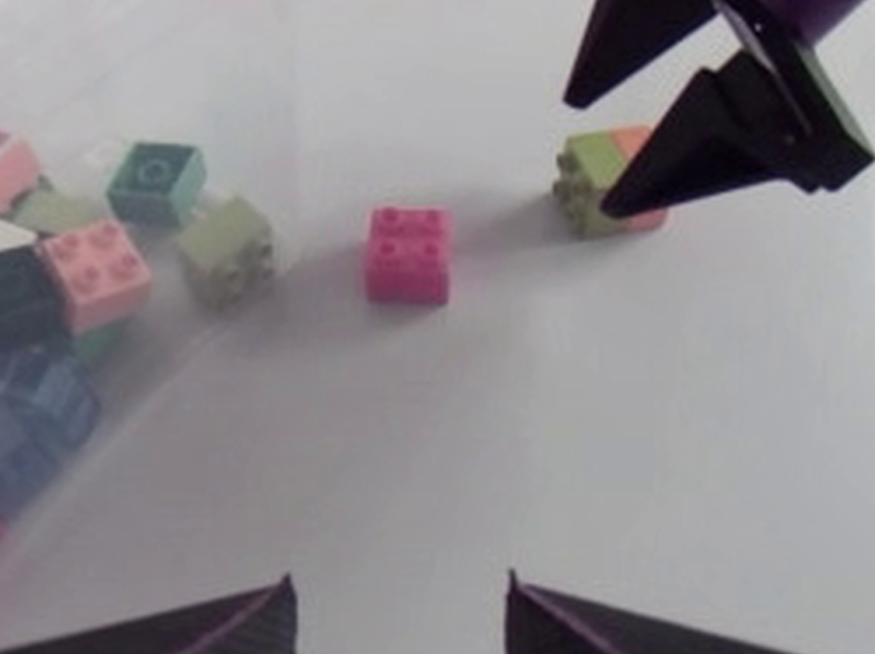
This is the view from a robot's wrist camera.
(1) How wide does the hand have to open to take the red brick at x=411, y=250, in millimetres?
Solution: I'd put it at 32 millimetres.
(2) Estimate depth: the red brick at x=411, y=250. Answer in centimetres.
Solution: Roughly 29 centimetres from the viewpoint.
